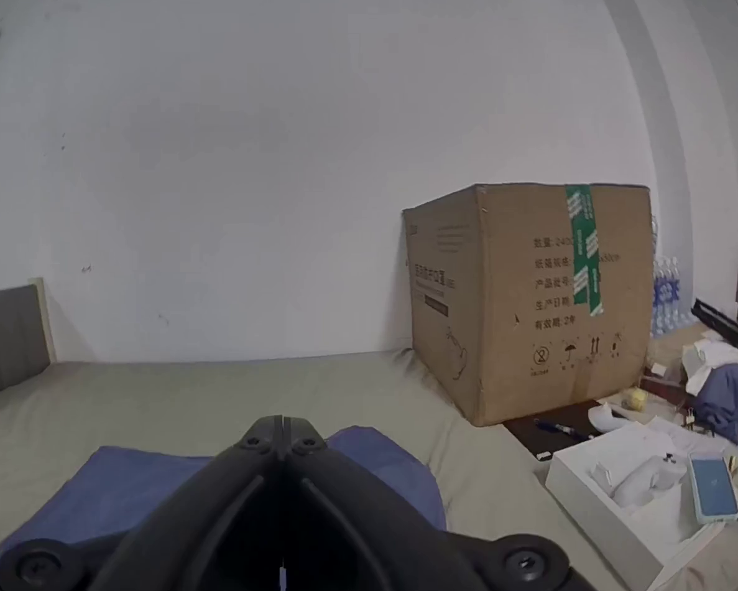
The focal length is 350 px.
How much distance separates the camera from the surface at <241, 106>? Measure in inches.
43.5in
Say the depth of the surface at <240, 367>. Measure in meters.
1.128m
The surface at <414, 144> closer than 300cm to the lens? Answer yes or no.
yes
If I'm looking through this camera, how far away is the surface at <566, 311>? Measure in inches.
28.1in
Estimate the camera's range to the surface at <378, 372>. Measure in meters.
1.075m
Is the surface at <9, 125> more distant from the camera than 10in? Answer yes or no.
yes
